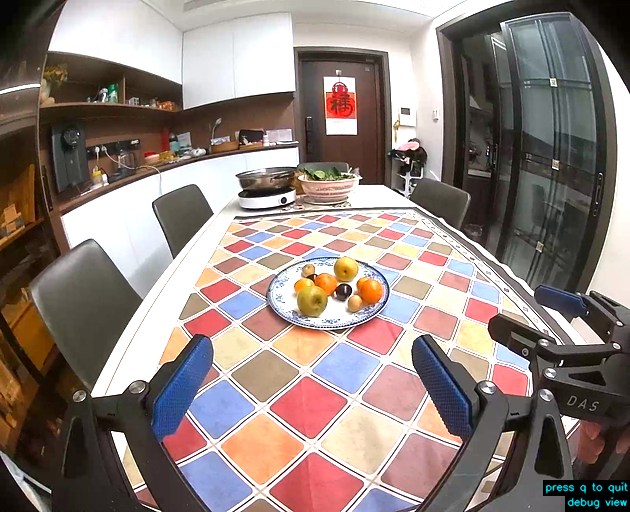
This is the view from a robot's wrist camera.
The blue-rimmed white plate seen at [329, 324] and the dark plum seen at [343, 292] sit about 7 centimetres from each other.
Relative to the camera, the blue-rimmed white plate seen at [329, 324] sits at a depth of 35 centimetres.
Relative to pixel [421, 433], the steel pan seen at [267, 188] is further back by 72 centimetres.
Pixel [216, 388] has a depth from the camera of 27 centimetres.
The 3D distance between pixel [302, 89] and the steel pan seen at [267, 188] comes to 187 centimetres.
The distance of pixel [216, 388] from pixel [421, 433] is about 25 centimetres.
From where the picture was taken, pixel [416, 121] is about 202 centimetres away.
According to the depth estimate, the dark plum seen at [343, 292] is 41 centimetres from the camera.
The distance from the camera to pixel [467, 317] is 35 centimetres.
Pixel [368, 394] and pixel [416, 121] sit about 264 centimetres from each other.
